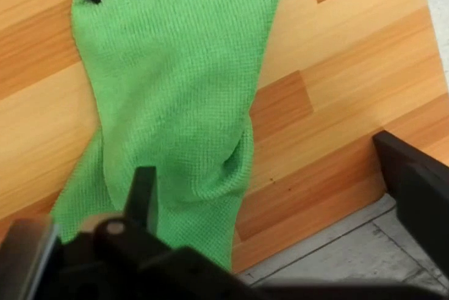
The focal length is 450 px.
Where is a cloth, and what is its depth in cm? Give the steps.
Pixel: (171, 37)
Opposite edges: (85, 67), (254, 95)
Size in pixels = √((254 - 85)² + (95 - 67)²) = 171 px
Actual size ≈ 9.1 cm
Depth = focal length · actual size / size in pixels = 450 · 9.1 / 171 = 23.9 cm
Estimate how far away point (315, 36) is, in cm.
26.0
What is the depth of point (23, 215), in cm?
26.0
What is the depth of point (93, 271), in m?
0.10
